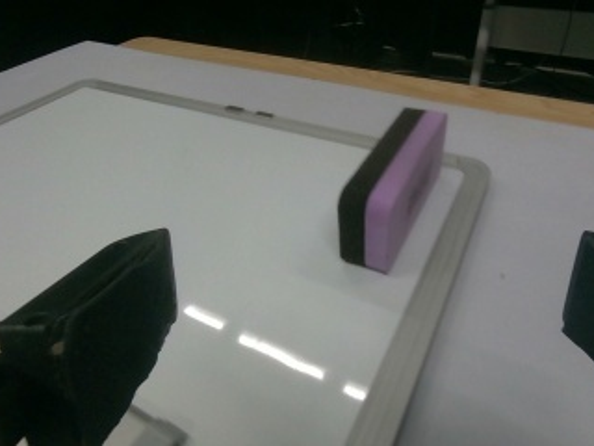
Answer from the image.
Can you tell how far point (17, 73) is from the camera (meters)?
around 0.548 meters
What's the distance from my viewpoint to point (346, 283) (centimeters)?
around 22.0 centimeters
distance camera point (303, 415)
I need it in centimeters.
around 17.1 centimeters
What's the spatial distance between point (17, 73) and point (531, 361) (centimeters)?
around 65.1 centimeters
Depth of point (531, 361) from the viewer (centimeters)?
around 18.2 centimeters
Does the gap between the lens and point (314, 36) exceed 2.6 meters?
no
